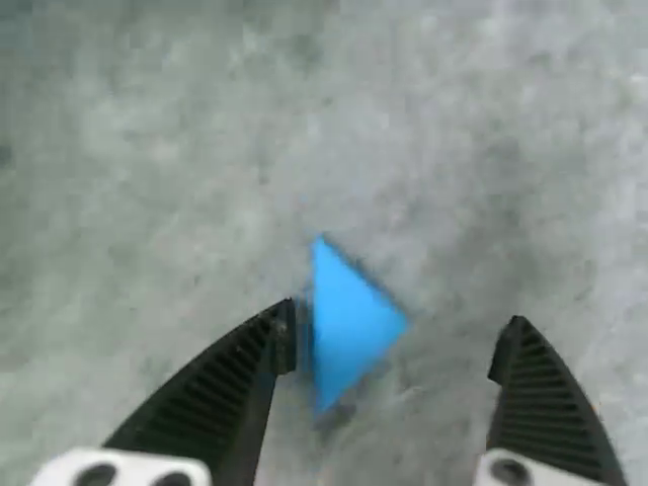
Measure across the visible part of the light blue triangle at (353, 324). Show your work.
Physical span ≈ 2.6 cm
Edges: (312, 324), (406, 324)
Span in the image = 406 - 312 = 94 px
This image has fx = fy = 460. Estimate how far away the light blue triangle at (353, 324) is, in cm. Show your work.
Distance from the camera = focal length · physical span / span in the image = 460 · 2.6 / 94 = 12.7 cm
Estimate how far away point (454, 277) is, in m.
0.136
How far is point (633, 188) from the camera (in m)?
0.141
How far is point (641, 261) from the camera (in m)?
0.147
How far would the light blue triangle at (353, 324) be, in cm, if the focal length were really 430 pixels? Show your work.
Distance from the camera = focal length · physical span / span in the image = 430 · 2.6 / 94 = 11.9 cm
